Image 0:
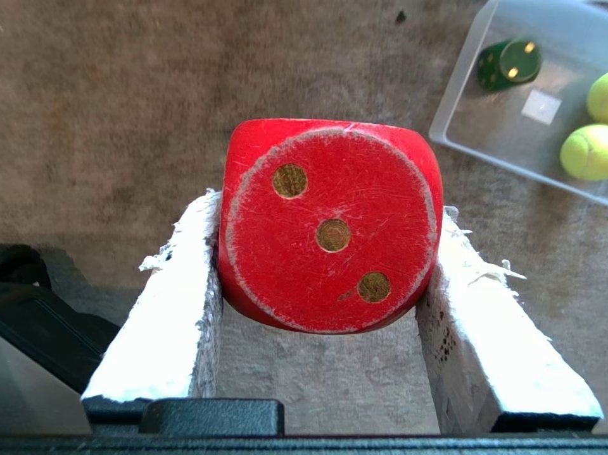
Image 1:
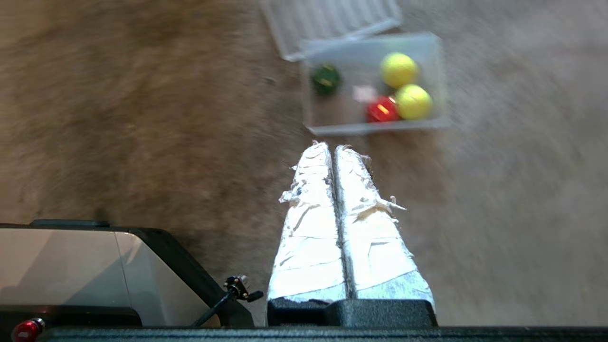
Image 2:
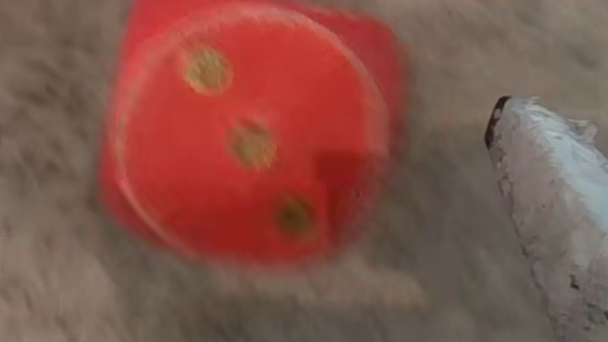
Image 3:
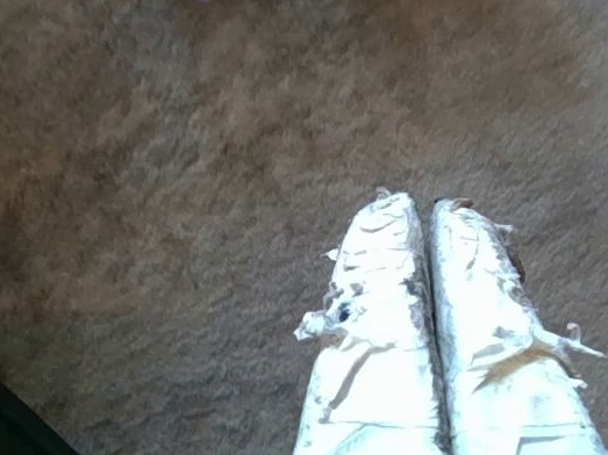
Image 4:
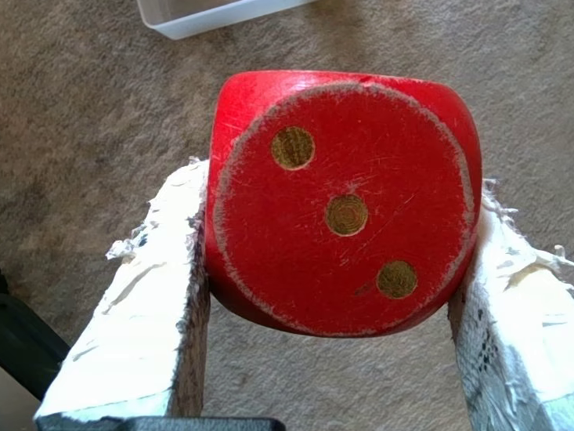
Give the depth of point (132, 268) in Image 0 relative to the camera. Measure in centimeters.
About 51.9 cm
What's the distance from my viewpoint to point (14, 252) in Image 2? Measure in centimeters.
About 17.1 cm
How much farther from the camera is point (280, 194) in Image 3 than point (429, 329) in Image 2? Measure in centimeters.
39.3 cm
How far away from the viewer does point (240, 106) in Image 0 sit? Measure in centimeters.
About 49.4 cm
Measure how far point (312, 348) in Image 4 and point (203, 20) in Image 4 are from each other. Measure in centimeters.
About 37.3 cm
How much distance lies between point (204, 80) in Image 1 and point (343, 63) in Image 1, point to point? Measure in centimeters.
About 29.9 cm
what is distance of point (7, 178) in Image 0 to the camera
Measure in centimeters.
About 49.2 cm
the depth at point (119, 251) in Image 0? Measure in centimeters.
About 51.5 cm
